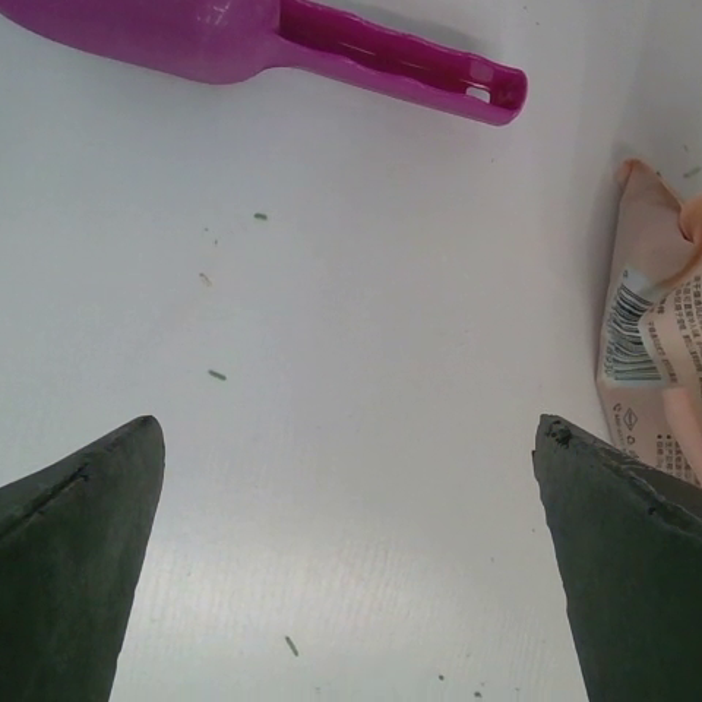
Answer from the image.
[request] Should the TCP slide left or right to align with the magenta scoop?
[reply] Left.
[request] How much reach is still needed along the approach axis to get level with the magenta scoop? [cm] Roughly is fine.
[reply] About 16cm.
